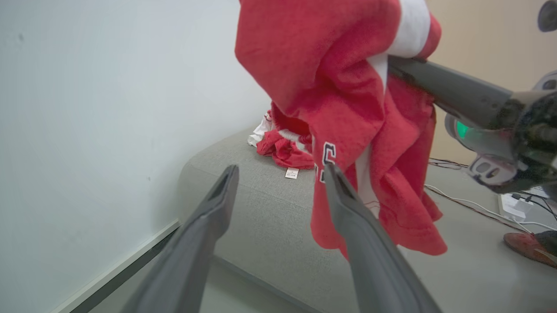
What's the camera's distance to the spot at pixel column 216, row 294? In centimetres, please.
53.9 cm

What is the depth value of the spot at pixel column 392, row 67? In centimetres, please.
15.5 cm

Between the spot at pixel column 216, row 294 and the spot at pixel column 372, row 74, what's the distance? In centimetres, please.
61.9 cm

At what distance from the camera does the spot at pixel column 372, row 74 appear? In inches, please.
5.3 in

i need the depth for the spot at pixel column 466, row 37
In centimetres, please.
102.8 cm

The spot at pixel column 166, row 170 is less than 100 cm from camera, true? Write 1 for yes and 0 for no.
1

